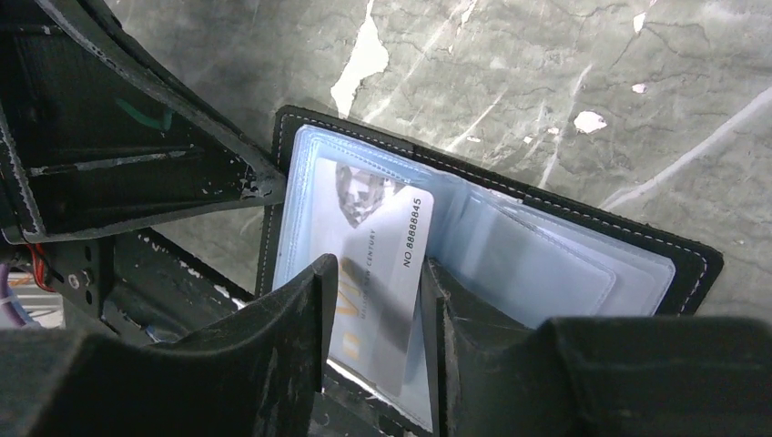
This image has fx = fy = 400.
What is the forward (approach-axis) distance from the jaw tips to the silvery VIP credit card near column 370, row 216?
Around 1.1 centimeters forward.

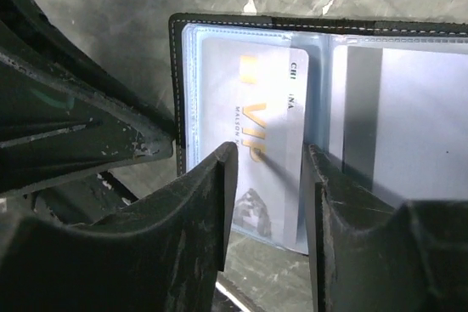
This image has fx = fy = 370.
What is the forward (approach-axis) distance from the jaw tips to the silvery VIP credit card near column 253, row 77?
Around 2.6 centimeters forward.

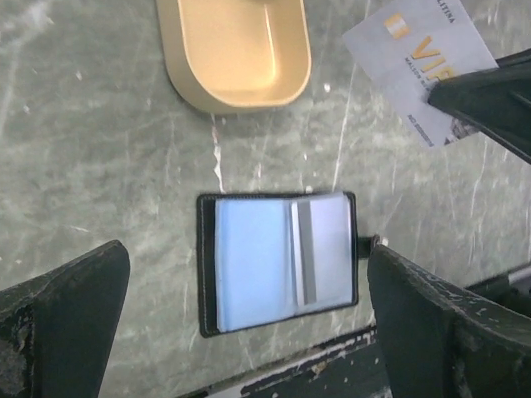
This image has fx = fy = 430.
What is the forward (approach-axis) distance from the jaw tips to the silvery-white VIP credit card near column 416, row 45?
Around 10.8 centimeters forward.

